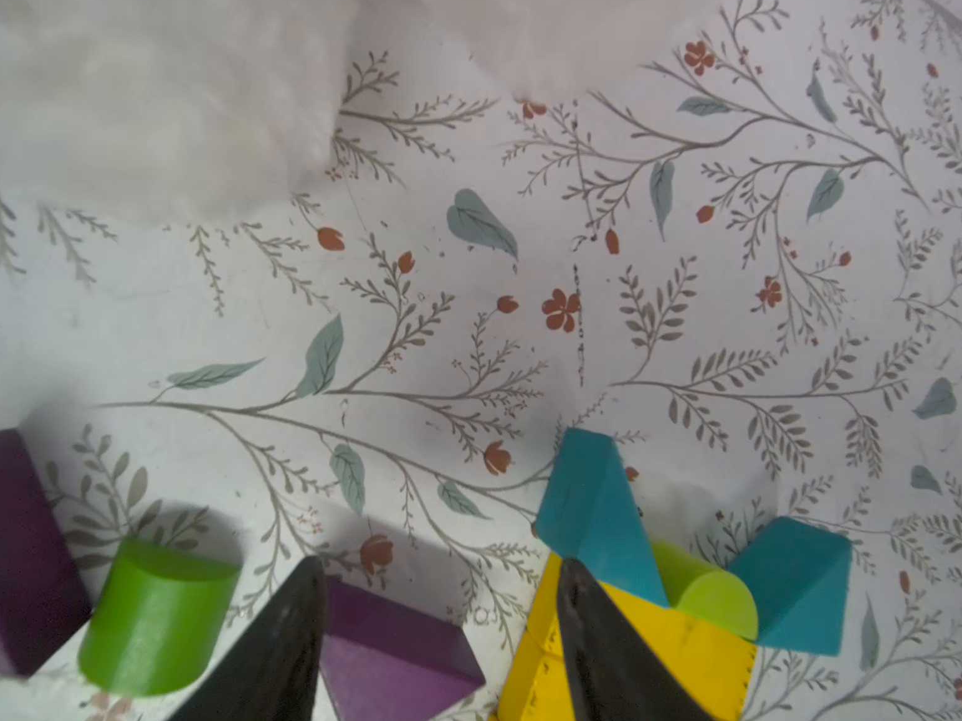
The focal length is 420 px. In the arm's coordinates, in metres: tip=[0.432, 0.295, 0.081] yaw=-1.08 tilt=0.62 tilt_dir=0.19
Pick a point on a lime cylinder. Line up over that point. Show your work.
Lime cylinder: at (709, 588)
Where the gripper would land: (410, 518)
Gap right in the image ≈ 0.101 m
Gap up in the image ≈ -0.019 m
Image right, in the arm's axes = (cos(yaw), sin(yaw)) = (cos(-1.08), sin(-1.08)) = (0.471, -0.882)
Image up, in the arm's axes = (-sin(yaw), cos(yaw)) = (0.882, 0.471)
Move = gap right × image right + gap up × image up = 0.101 × (0.471, -0.882) + (-0.019) × (0.882, 0.471) = (0.031, -0.098) m
New position = tip + move = (0.432, 0.295) + (0.031, -0.098) = (0.463, 0.197) m
Distance to move = √(0.031² + (-0.098)²) = 0.103 m
Already lined up (within 0.02 m)? 0.103 ≥ 0.02, so no
